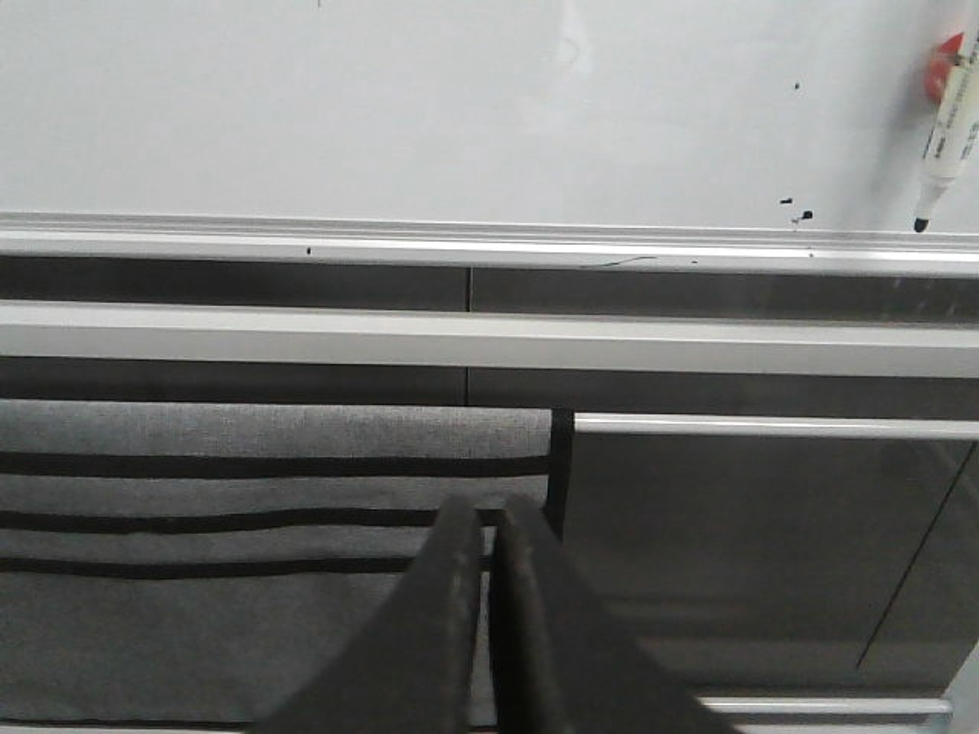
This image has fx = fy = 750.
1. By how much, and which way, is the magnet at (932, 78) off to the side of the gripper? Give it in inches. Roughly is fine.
right 7 in
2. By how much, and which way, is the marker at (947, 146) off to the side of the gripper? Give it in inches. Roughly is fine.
right 7 in
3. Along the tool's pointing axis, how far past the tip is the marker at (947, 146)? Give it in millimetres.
187 mm
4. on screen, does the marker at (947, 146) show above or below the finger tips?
above
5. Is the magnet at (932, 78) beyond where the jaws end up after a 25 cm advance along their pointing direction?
no
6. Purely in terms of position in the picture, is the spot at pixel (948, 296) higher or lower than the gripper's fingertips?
higher
